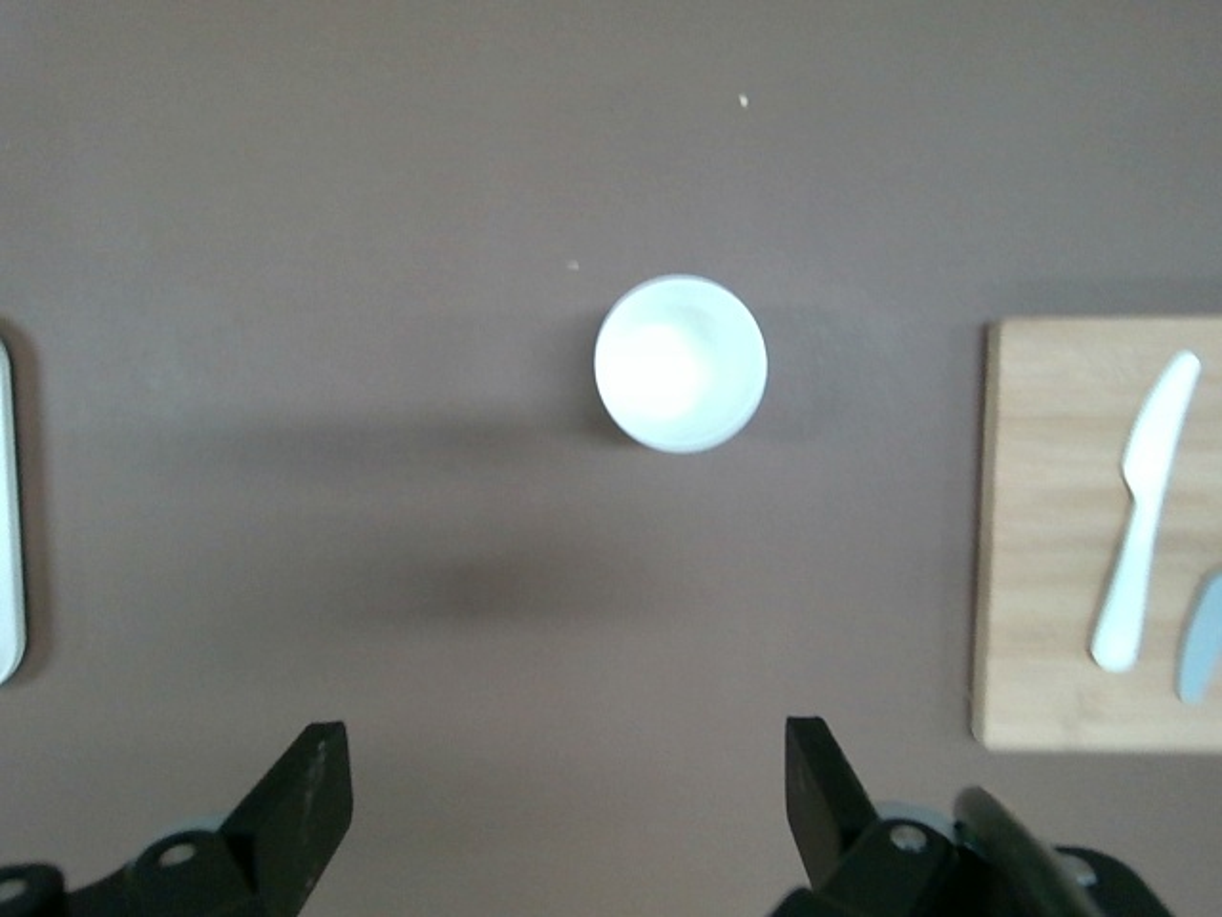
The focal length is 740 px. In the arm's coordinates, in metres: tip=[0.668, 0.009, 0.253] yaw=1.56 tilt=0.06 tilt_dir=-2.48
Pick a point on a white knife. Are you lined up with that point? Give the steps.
White knife: at (1140, 509)
Going straight down, the gripper lands at: (608, 535)
Gap right in the picture ≈ 0.289 m
Gap up in the picture ≈ 0.013 m
Picture right, in the arm's axes = (cos(yaw), sin(yaw)) = (cos(1.56), sin(1.56)) = (0.011, 1.000)
Picture up, in the arm's axes = (-sin(yaw), cos(yaw)) = (-1.000, 0.011)
Move = gap right × picture right + gap up × picture up = 0.289 × (0.011, 1.000) + 0.013 × (-1.000, 0.011) = (-0.010, 0.289) m
New position = tip + move = (0.668, 0.009) + (-0.010, 0.289) = (0.658, 0.298) m
Distance to move = √((-0.010)² + 0.289²) = 0.289 m
Lined up (within 0.02 m)? 0.289 ≥ 0.02, so no
